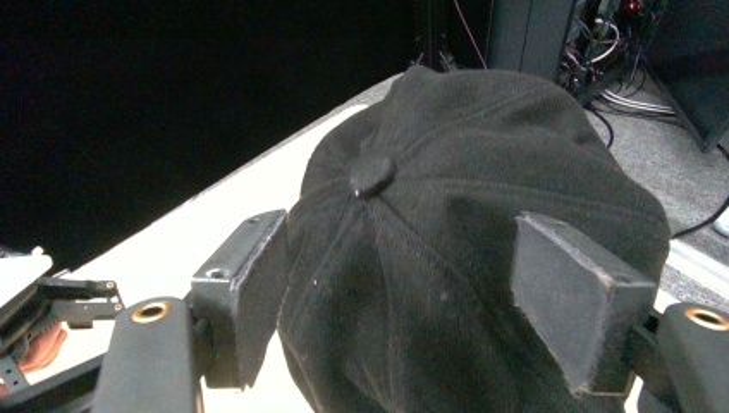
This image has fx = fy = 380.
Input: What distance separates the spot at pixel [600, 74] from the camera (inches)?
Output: Around 56.3 inches.
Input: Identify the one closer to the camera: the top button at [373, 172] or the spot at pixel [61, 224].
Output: The top button at [373, 172].
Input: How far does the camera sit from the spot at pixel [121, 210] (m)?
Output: Around 1.136 meters.
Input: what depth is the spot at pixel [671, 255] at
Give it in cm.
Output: Around 101.1 centimeters.
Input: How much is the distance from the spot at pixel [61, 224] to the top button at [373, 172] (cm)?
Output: Around 122.9 centimeters.
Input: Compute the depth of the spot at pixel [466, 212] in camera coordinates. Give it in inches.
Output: Around 4.5 inches.
